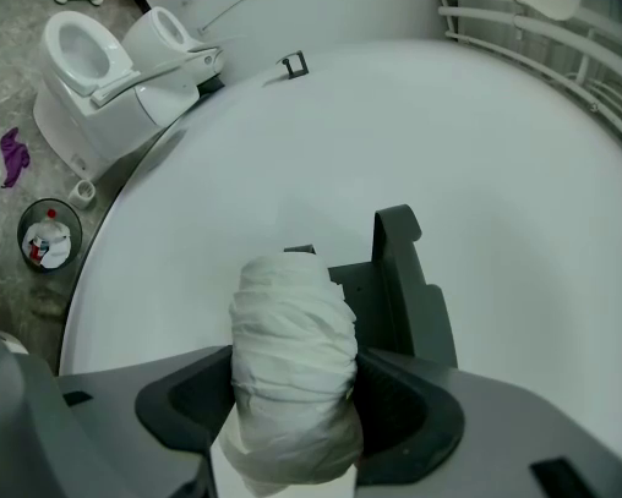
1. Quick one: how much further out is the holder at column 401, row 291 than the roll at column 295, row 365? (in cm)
2.8 cm
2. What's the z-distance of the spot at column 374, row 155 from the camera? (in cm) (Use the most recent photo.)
28.0 cm
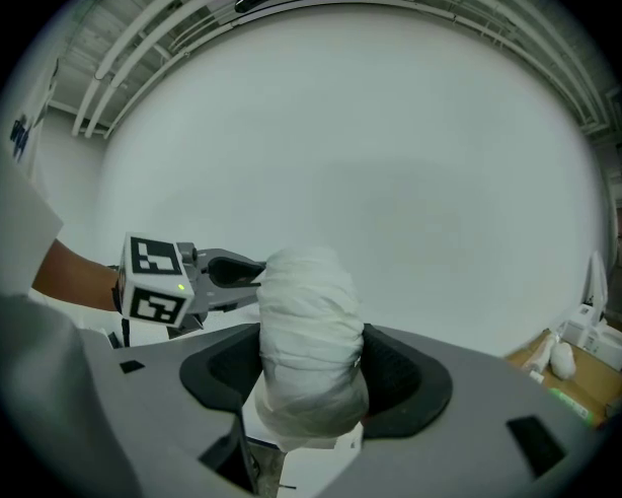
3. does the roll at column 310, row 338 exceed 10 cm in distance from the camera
No
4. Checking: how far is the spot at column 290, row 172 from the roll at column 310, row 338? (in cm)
39.1 cm
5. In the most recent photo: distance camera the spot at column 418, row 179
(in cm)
32.4 cm
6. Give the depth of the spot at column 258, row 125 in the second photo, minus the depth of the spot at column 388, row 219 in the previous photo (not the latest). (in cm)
25.9 cm
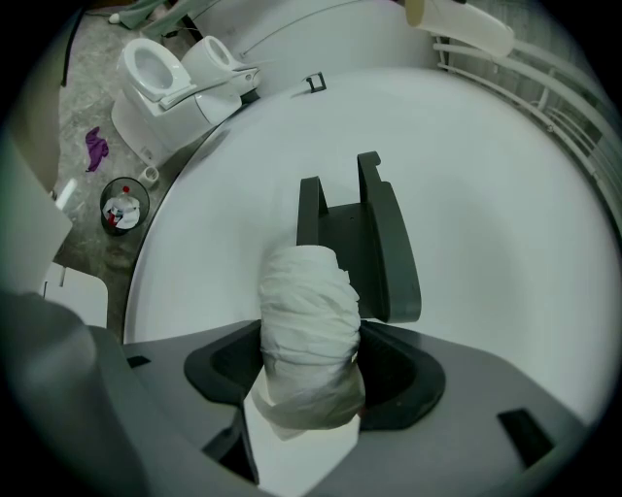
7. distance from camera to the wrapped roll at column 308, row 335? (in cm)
6.8 cm
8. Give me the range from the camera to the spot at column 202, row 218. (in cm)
37.0 cm
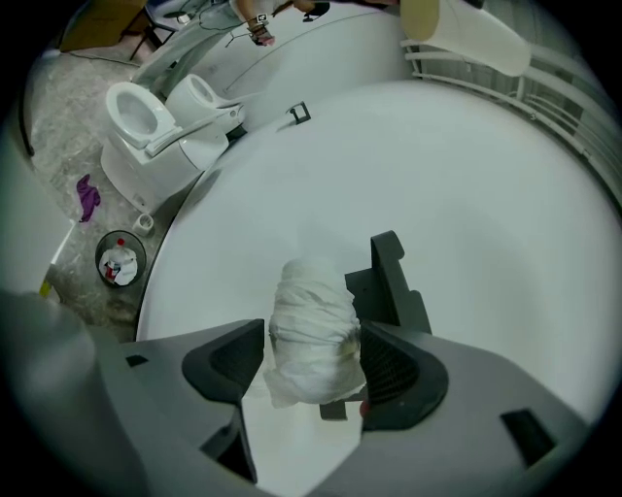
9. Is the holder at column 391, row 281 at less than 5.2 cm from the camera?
No
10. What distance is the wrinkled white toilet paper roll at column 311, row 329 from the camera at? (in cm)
8.2 cm
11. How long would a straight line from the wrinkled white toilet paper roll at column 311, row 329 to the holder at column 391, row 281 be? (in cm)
7.1 cm
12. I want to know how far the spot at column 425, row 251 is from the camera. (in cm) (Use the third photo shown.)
16.6 cm
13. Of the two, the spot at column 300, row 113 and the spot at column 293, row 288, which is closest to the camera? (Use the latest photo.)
The spot at column 293, row 288
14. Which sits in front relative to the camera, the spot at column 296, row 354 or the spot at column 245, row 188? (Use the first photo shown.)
The spot at column 296, row 354
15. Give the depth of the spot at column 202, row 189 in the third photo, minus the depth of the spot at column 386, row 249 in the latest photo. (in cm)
34.2 cm
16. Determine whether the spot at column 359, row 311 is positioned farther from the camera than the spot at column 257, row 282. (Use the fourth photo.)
No
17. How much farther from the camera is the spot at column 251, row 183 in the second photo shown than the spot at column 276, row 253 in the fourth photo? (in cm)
10.2 cm
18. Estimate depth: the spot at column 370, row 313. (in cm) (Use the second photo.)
36.5 cm
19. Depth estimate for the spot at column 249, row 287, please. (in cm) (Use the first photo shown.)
8.4 cm
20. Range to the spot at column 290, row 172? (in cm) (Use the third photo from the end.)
37.2 cm
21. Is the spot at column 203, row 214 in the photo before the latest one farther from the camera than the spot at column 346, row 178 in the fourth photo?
Yes
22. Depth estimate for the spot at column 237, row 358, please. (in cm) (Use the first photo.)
7.1 cm
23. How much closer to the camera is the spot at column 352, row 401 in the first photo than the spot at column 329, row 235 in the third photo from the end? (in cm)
28.6 cm
